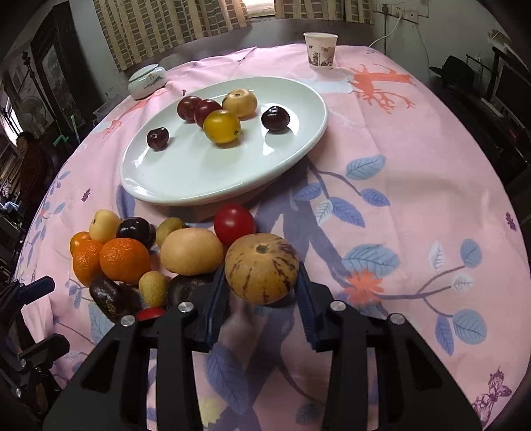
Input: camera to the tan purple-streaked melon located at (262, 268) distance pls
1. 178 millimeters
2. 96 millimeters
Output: 2.
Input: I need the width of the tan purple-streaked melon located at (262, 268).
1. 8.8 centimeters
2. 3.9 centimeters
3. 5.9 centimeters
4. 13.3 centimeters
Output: 2.
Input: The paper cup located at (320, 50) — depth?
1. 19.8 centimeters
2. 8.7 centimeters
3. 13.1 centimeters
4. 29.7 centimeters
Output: 4.
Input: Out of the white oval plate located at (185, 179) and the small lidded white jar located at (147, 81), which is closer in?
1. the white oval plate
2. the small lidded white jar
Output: 1.
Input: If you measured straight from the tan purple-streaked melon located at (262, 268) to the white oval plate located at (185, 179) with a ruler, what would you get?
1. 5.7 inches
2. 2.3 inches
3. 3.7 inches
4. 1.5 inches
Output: 1.
